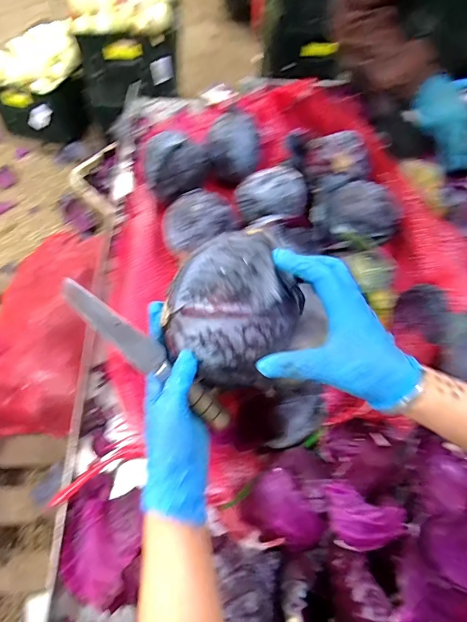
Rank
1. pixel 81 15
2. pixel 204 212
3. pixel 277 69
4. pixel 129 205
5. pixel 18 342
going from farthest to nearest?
pixel 277 69, pixel 81 15, pixel 18 342, pixel 129 205, pixel 204 212

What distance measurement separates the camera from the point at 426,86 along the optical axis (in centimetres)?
70.2

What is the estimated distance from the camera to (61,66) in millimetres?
1694

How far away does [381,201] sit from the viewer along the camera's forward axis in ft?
1.980

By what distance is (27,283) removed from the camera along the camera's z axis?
4.035 feet

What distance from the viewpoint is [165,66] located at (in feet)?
4.995

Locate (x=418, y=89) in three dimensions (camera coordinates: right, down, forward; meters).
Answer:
(0.344, -0.412, 0.701)

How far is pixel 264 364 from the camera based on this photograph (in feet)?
1.026

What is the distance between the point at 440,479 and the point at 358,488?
0.092 meters

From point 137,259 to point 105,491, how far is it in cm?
35.4

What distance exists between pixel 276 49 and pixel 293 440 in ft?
5.245

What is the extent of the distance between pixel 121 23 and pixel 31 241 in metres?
0.948

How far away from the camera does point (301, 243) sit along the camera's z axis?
1.804ft

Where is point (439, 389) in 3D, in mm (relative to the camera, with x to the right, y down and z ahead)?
(169, 64, 310)

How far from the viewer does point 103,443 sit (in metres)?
0.511

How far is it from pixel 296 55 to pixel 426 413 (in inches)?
61.08

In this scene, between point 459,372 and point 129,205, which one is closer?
point 459,372

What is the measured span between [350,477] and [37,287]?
3.606 ft

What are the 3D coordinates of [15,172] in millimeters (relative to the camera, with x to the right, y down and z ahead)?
(-1038, -658, 1793)

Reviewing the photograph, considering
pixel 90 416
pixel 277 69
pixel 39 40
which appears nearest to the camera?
pixel 90 416

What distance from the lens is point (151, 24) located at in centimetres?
141.7

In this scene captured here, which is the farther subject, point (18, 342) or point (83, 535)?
point (18, 342)

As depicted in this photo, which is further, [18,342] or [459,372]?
[18,342]
